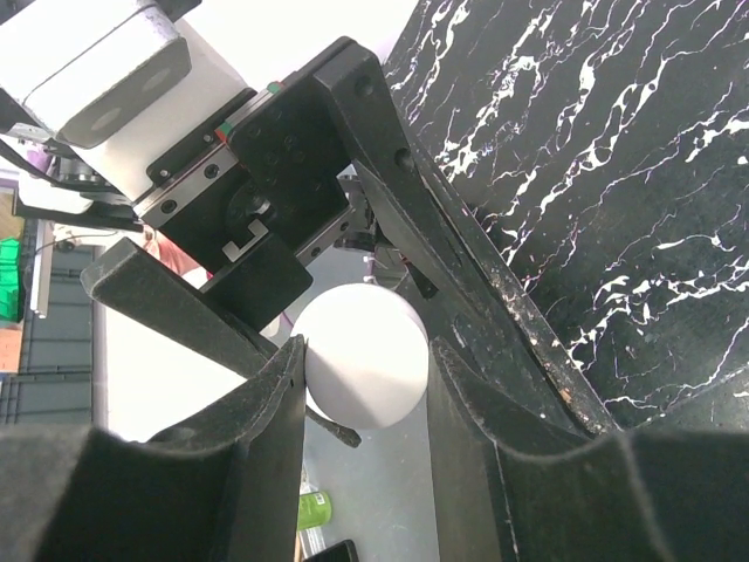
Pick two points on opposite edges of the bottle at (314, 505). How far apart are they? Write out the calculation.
True span ≈ 4.9 cm
Edge pixels: (314, 493), (314, 526)
Span in pixels = 526 - 493 = 33 px
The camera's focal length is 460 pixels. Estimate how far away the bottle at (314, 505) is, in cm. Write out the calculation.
Distance = focal length × true span / span in pixels = 460 × 4.9 / 33 = 68.3 cm
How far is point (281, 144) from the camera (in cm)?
17.4
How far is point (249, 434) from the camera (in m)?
0.072
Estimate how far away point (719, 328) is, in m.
0.326
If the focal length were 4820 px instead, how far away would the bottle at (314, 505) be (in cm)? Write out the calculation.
Distance = focal length × true span / span in pixels = 4820 × 4.9 / 33 = 715.7 cm
